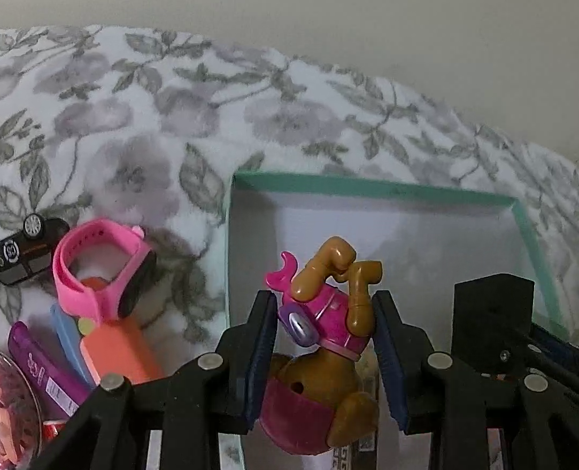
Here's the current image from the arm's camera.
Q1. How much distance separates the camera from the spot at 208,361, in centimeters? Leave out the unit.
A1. 8.2

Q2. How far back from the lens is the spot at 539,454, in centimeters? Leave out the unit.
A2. 4.0

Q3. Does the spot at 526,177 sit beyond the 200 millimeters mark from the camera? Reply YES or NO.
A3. YES

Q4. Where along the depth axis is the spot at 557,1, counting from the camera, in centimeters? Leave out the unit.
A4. 19.8

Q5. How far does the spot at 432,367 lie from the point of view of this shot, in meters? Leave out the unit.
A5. 0.074

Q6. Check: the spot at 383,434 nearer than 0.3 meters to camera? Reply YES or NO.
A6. YES

